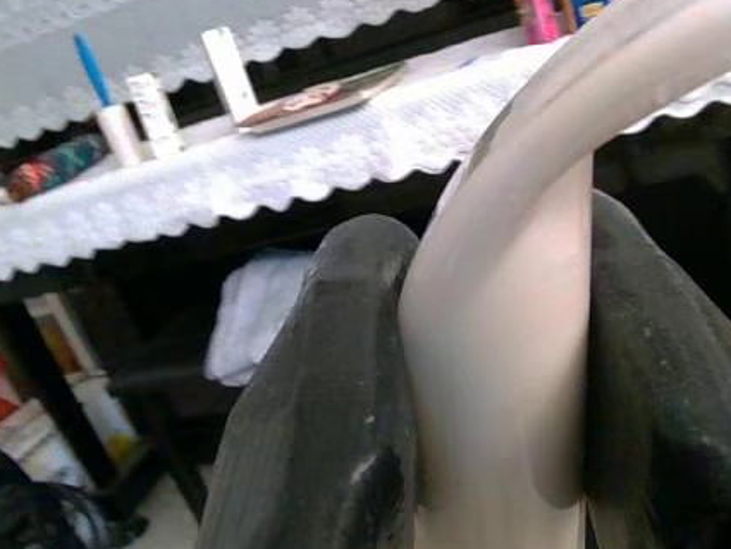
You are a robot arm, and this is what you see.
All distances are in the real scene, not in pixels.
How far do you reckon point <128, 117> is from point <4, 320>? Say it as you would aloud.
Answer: Forty-eight centimetres
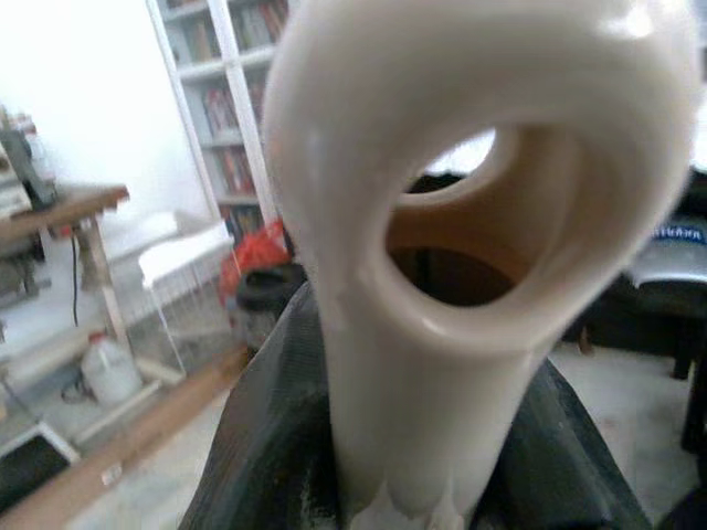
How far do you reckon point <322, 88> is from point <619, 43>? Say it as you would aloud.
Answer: Three centimetres
